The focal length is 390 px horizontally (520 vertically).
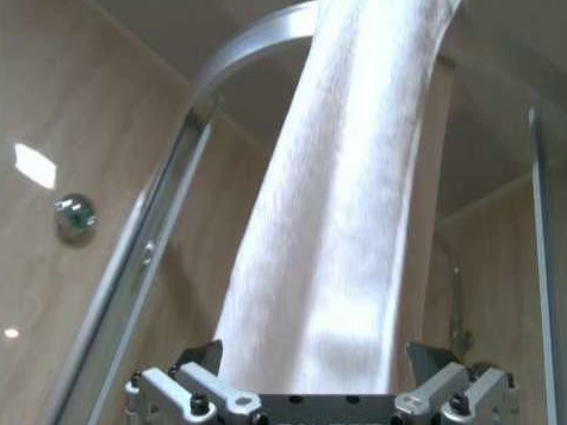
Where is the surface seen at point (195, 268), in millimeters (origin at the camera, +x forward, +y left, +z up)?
(1058, 236, -114)

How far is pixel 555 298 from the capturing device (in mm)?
458

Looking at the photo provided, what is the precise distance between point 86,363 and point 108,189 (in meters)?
0.562

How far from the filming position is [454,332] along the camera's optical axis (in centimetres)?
103.4

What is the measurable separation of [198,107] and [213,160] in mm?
446

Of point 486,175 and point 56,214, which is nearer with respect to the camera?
point 56,214

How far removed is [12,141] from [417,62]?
941 millimetres

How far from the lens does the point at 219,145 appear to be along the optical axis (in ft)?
4.006

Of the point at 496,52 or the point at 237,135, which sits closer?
the point at 496,52

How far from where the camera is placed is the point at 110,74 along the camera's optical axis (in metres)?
1.106

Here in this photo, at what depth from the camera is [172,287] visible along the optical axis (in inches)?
39.80

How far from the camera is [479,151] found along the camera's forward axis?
3.605 ft

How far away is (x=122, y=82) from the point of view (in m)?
1.115

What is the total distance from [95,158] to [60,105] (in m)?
0.136

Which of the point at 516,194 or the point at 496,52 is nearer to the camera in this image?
the point at 496,52

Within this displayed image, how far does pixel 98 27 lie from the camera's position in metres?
1.139

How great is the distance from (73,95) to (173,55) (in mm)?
298

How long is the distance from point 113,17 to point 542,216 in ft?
3.794

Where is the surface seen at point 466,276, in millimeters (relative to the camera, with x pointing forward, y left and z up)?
(1094, -527, -139)

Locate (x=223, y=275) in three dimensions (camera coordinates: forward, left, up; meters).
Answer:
(1.088, 0.166, -0.133)

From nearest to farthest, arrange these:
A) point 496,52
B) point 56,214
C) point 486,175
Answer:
1. point 496,52
2. point 56,214
3. point 486,175

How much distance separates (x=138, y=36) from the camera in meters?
1.184

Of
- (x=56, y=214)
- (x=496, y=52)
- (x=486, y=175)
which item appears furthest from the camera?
(x=486, y=175)
